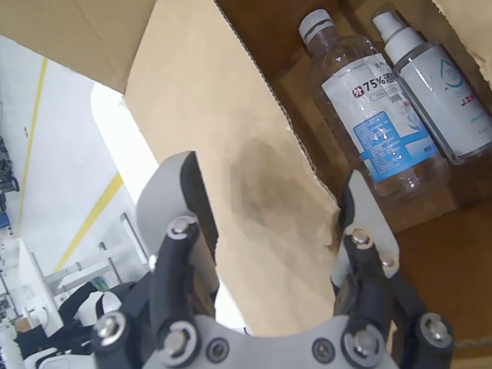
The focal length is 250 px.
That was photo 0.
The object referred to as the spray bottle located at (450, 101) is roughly 138 mm long.
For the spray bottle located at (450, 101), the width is 42 mm.
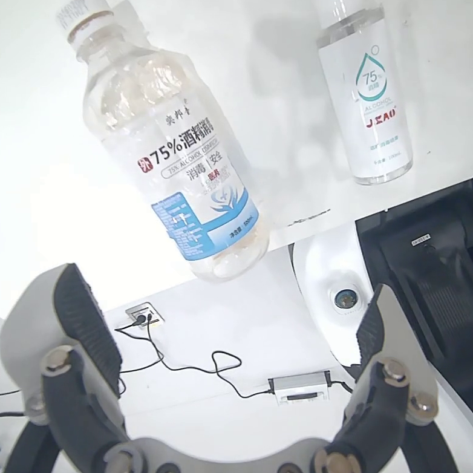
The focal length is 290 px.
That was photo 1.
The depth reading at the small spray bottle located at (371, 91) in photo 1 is 159 mm.
